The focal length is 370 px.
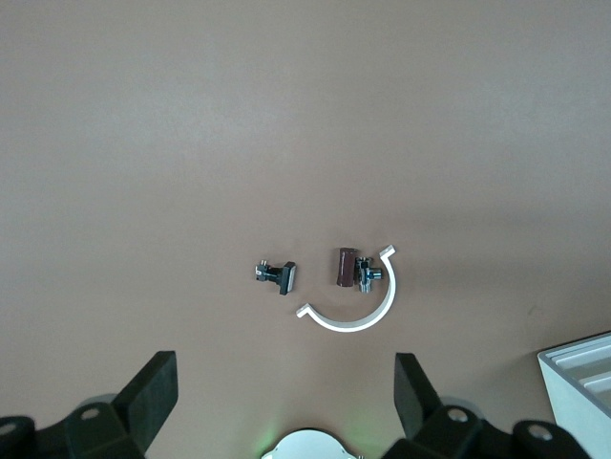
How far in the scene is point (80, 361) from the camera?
69.0 cm

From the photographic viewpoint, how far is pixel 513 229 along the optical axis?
60.7 cm

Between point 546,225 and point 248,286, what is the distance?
0.508 m

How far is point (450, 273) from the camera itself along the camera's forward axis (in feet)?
2.053

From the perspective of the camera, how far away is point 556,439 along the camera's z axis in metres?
0.092

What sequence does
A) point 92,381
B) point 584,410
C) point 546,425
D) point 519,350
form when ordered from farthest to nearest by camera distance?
point 92,381, point 519,350, point 584,410, point 546,425

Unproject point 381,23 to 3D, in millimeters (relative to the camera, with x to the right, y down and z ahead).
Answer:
(110, -317, 555)

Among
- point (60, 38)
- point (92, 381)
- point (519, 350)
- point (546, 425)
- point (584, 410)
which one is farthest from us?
point (92, 381)

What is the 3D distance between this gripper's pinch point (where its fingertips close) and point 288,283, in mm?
451

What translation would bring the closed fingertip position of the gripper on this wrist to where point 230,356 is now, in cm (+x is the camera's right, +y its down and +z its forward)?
(-13.2, 16.1, 51.0)

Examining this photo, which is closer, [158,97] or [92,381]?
[158,97]

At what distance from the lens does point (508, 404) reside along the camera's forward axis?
66.9 centimetres

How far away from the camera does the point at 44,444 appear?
0.332ft

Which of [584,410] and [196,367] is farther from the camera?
[196,367]

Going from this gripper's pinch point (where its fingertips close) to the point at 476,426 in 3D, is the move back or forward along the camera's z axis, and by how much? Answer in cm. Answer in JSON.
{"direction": "back", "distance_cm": 6.5}

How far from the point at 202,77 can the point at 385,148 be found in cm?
31.0

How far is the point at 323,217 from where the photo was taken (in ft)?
2.024

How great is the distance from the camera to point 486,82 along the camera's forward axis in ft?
1.853

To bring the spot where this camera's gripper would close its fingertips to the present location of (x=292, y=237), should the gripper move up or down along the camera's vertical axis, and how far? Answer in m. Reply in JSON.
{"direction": "up", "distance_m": 0.055}

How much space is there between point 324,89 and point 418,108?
0.151 m

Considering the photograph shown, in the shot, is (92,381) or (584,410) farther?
(92,381)

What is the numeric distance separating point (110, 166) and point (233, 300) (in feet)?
1.006

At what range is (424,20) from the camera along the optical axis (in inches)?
21.70

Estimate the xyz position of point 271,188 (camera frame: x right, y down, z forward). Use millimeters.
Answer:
(-61, -74, 611)

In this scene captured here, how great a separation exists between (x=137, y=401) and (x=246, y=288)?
53.4 cm

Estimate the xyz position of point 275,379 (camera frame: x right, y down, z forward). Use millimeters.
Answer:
(-61, 268, 679)

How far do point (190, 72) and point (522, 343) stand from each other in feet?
2.367
